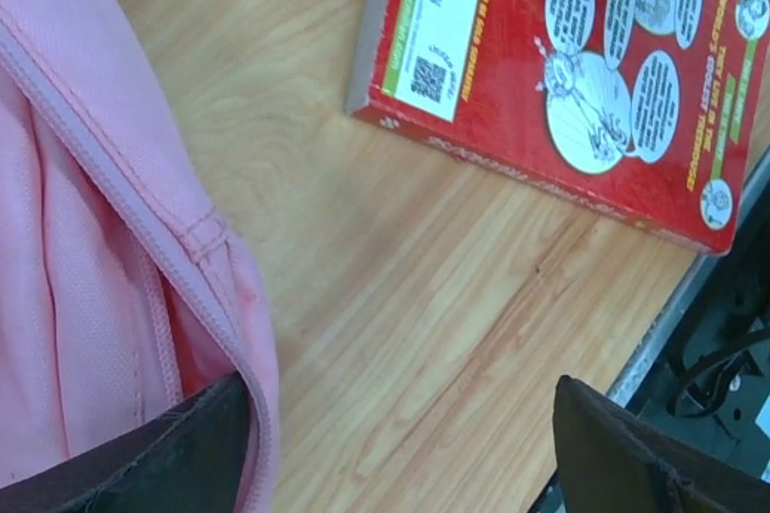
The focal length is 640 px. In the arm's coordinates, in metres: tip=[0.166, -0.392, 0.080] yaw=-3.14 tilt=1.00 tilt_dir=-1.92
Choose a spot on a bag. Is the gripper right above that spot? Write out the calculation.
Bag: pixel (17, 297)
Spot straight below the gripper: (295, 369)
Error right in the image ≈ -0.080 m
Error up in the image ≈ 0.021 m
Image right, in the arm's axes = (cos(yaw), sin(yaw)) = (cos(-3.14), sin(-3.14)) = (-1.000, -0.002)
Image up, in the arm's axes = (-sin(yaw), cos(yaw)) = (0.002, -1.000)
Move = error right × image right + error up × image up = -0.080 × (-1.000, -0.002) + 0.021 × (0.002, -1.000) = (0.080, -0.021) m
New position = tip + move = (0.166, -0.392) + (0.080, -0.021) = (0.246, -0.413) m
Length of the move = √(0.080² + (-0.021)²) = 0.083 m
Lined up (within 0.02 m)? 0.083 ≥ 0.02, so no
